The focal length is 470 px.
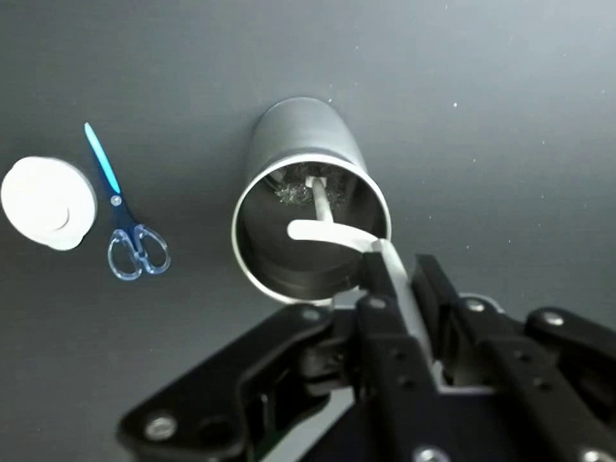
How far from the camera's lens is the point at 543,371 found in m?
0.093

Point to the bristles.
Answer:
(293,192)

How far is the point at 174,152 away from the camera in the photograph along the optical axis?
458 mm

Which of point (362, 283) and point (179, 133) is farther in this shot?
point (179, 133)

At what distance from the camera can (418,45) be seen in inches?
16.98

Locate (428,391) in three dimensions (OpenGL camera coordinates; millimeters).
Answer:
(22, -30, -86)

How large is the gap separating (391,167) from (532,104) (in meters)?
0.147

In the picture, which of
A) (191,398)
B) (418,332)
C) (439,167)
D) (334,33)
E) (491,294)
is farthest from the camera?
(491,294)

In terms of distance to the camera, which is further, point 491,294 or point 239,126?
point 491,294

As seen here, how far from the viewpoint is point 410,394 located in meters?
0.085

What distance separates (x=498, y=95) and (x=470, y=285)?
0.206 m

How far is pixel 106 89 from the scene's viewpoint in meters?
0.436

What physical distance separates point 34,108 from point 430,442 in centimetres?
47.9

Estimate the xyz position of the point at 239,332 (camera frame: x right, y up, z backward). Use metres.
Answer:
(-0.077, -0.116, -0.535)

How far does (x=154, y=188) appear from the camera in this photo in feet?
1.544

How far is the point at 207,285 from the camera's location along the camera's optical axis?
0.512m

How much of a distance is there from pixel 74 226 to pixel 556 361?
1.517 feet

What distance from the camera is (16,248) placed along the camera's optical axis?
489mm
